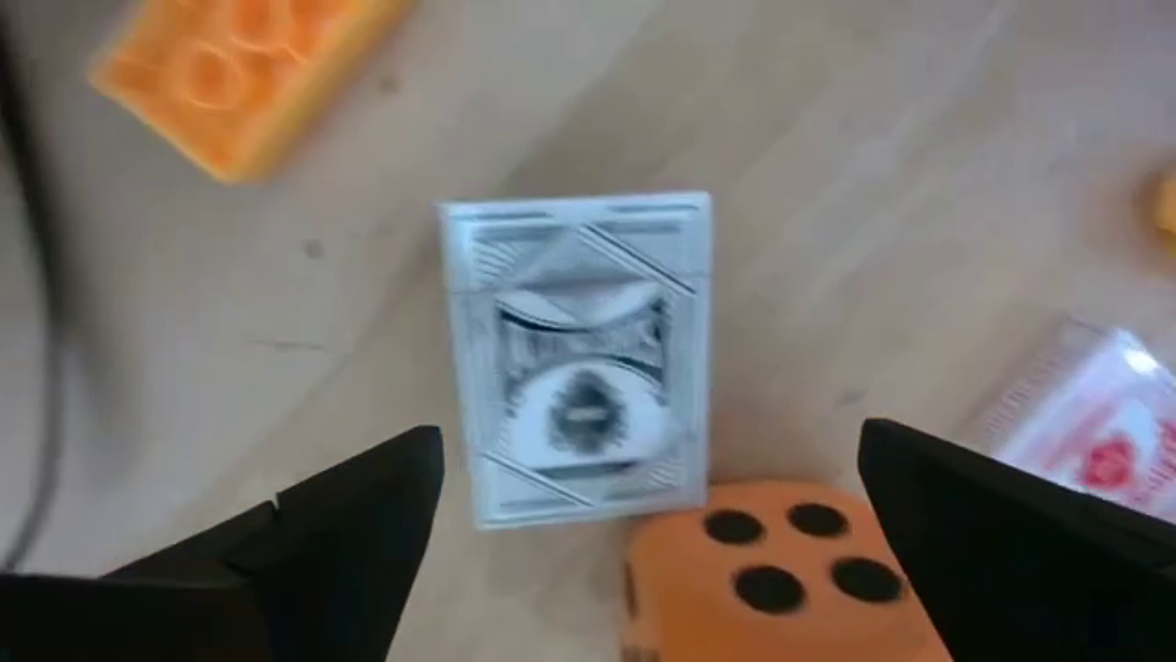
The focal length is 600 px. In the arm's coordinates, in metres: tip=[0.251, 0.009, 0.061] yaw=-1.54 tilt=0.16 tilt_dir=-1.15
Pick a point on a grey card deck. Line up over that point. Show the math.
Grey card deck: pixel (577, 355)
Going straight down, the gripper lands at: (606, 361)
Gap right in the picture ≈ -0.008 m
Gap up in the picture ≈ 0.002 m
Picture right, in the arm's axes = (cos(yaw), sin(yaw)) = (cos(-1.54), sin(-1.54)) = (0.031, -1.000)
Picture up, in the arm's axes = (-sin(yaw), cos(yaw)) = (1.000, 0.031)
Move = gap right · picture right + gap up · picture up = -0.008 · (0.031, -1.000) + 0.002 · (1.000, 0.031) = (0.002, 0.008) m
Target = tip + move = (0.251, 0.009) + (0.002, 0.008) = (0.253, 0.017) m
Distance to move = √(0.002² + 0.008²) = 0.008 m
Lined up before the move (within 0.02 m)? 0.008 < 0.02, so yes
